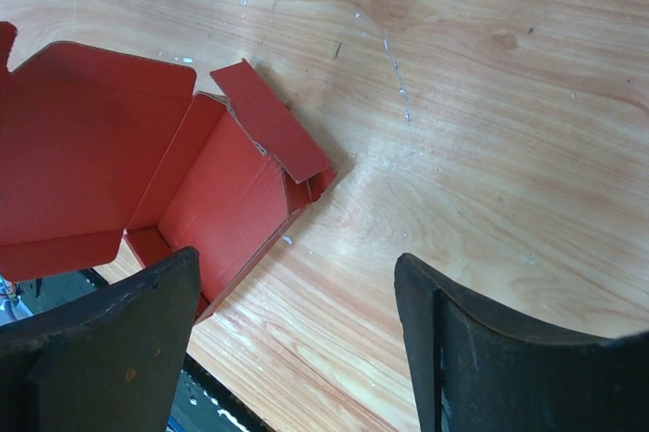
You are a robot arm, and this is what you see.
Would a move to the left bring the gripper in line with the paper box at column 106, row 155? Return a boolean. True
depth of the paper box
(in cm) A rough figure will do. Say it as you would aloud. Twenty centimetres.
